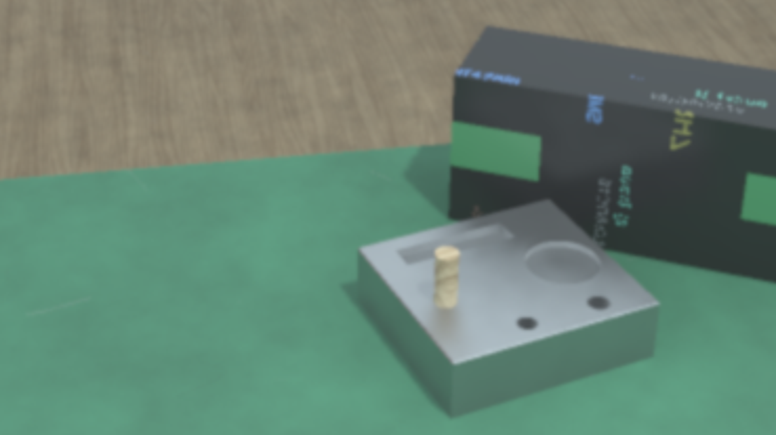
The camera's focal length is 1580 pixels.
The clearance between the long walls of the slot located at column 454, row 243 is 13 mm.
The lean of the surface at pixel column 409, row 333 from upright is 0 degrees.
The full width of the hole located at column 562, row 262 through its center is 34 mm.
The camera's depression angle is 33 degrees.
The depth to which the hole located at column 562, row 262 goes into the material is 3 mm.
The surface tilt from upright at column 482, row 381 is 0 degrees.
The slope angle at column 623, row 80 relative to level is 0 degrees.
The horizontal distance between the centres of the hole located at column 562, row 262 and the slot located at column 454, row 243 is 51 mm.
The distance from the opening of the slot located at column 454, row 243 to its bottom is 5 mm.
